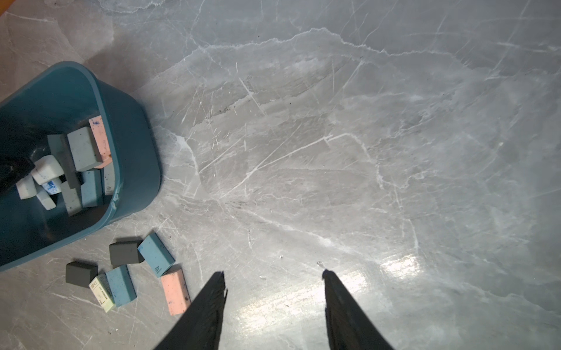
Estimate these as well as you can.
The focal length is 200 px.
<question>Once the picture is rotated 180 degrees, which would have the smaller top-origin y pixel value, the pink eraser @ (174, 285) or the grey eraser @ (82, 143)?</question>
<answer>the pink eraser</answer>
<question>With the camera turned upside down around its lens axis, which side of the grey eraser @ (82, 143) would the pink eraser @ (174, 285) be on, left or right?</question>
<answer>left</answer>
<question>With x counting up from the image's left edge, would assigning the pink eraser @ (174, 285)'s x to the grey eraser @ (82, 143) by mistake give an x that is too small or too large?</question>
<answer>too large</answer>
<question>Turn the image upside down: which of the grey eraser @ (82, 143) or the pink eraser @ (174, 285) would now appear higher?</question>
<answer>the pink eraser</answer>
